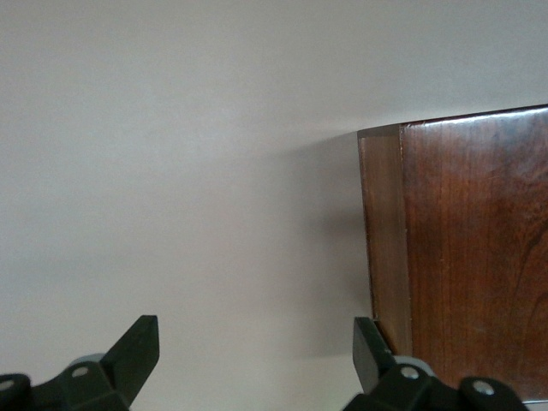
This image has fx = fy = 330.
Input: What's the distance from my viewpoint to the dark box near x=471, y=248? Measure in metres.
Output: ~0.359 metres
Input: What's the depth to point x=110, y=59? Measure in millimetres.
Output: ~537 millimetres
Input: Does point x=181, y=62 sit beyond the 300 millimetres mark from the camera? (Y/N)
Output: Y
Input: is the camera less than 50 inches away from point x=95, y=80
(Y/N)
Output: Y
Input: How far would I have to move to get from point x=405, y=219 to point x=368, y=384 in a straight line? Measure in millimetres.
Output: ~255 millimetres
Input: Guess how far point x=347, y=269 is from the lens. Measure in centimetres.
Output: ~59.0 centimetres
